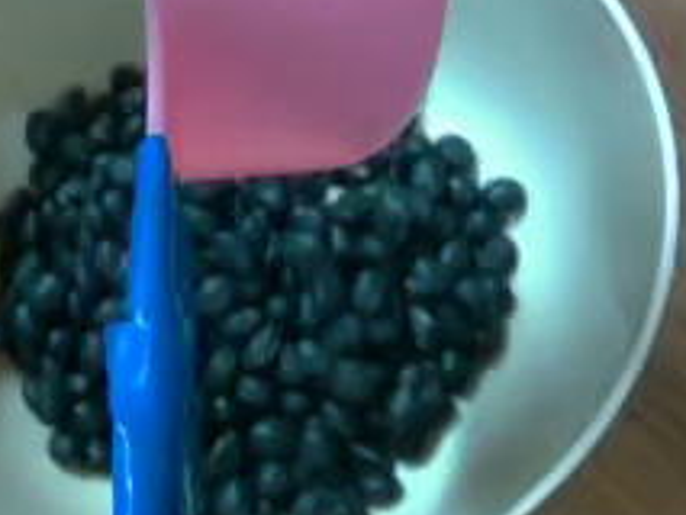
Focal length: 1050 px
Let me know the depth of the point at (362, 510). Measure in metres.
0.232 metres

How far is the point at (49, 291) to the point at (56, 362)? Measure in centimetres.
1.7 centimetres

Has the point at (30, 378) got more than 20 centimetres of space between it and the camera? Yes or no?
yes

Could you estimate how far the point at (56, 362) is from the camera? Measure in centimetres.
24.6 centimetres

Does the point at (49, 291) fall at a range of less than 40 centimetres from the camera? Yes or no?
yes

